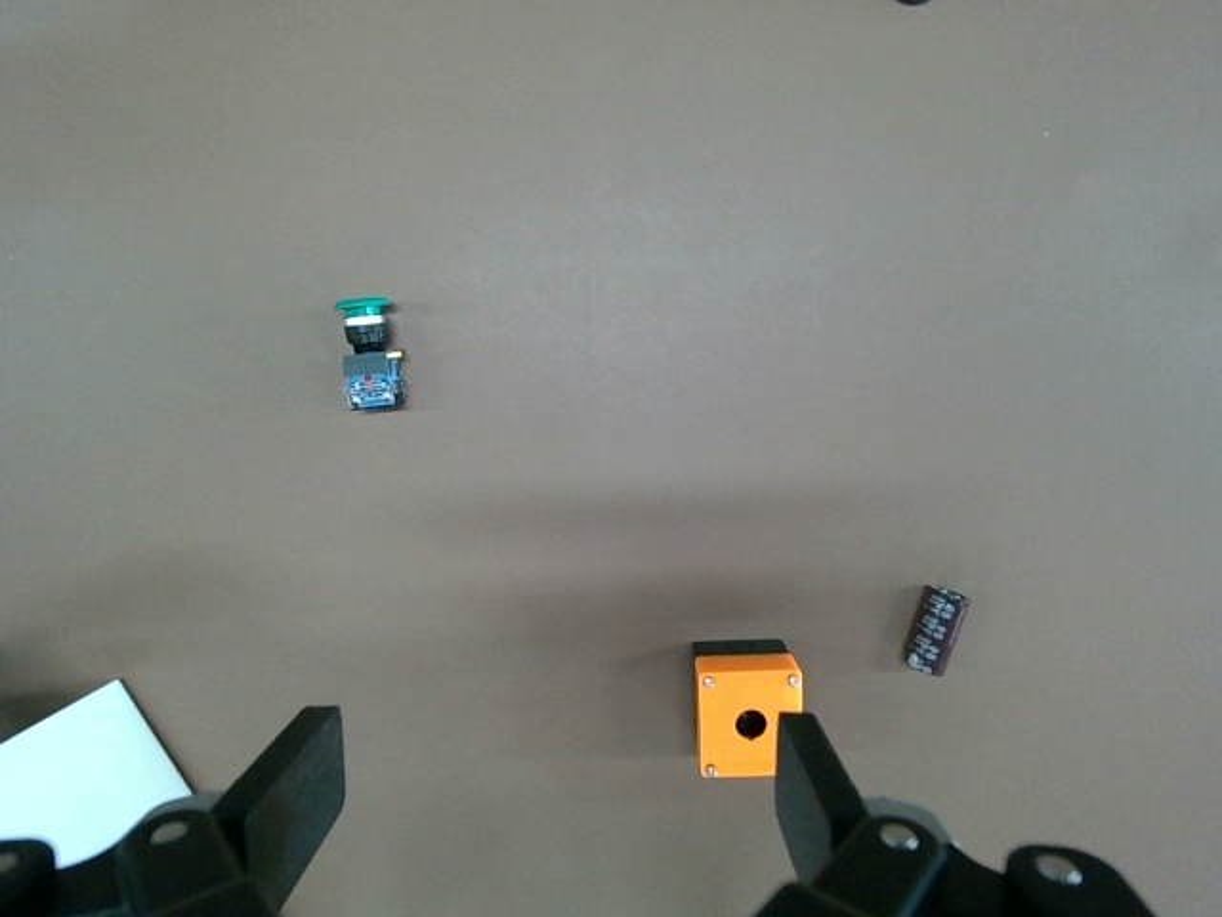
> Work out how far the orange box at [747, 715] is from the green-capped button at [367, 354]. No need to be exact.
roughly 374 mm
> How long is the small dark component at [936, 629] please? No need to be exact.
roughly 64 mm
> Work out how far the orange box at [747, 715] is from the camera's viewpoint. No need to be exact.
roughly 529 mm
